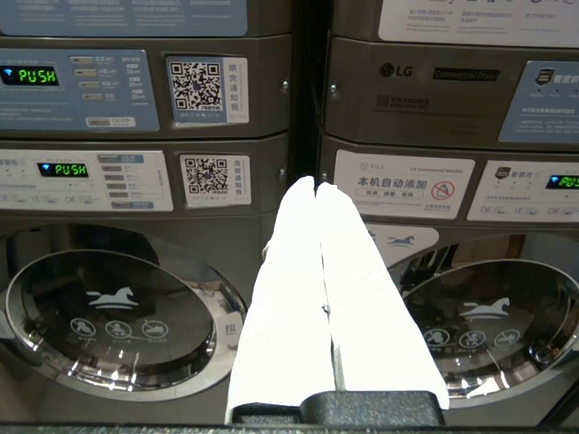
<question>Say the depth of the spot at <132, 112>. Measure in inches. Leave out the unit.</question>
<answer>21</answer>
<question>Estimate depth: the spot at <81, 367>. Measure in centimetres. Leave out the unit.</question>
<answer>92</answer>
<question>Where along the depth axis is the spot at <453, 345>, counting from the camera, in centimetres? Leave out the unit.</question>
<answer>86</answer>
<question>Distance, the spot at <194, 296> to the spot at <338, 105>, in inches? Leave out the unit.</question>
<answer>18</answer>
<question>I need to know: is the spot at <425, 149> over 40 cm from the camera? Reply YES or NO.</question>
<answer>YES.</answer>
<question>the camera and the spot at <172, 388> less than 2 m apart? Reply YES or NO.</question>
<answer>YES.</answer>
